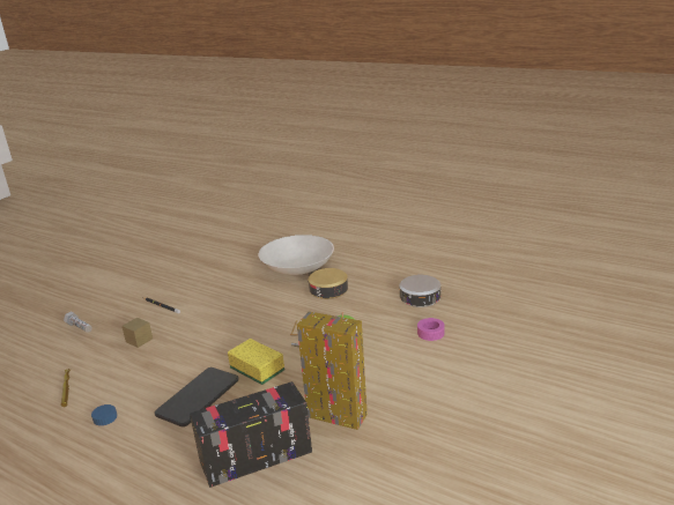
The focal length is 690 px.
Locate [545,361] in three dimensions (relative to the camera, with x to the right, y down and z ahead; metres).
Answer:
(0.364, 0.191, 1.211)

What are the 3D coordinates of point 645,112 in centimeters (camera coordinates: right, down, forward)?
(110.6, -50.0, 253.6)

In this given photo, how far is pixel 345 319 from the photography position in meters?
1.036

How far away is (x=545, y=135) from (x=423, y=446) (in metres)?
1.616

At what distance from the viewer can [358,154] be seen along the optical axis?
235.0 cm

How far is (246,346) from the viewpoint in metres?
1.251

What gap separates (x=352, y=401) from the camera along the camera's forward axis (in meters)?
1.055

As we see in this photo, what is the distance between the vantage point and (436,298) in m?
1.407

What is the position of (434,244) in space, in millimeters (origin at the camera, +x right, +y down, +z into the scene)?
(233, -19, 1671)

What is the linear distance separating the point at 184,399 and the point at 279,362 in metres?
0.177

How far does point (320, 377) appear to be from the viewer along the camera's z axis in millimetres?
1061

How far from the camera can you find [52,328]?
142.9 centimetres

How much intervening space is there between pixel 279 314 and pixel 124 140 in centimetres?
161.4

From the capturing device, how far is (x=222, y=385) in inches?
46.99

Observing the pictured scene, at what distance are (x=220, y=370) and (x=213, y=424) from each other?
0.911 feet

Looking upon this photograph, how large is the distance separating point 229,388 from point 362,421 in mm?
253

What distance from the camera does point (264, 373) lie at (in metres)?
1.196

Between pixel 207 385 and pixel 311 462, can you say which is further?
pixel 207 385

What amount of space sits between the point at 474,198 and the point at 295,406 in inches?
43.03
